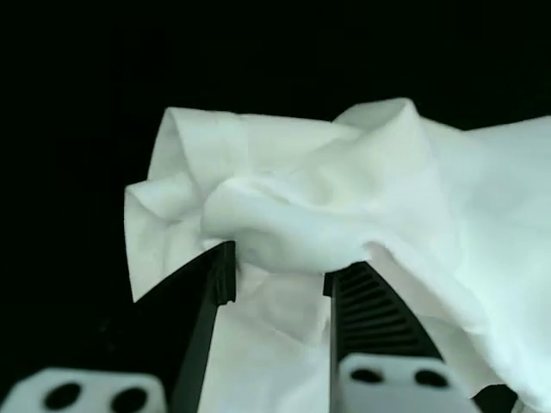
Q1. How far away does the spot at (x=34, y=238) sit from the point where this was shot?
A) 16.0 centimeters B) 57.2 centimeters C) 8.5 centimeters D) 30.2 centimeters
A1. A

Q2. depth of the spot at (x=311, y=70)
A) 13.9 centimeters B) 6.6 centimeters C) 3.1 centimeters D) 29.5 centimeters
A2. A

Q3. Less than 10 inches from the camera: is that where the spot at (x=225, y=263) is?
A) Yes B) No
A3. A

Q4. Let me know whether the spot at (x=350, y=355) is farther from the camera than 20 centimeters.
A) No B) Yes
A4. A

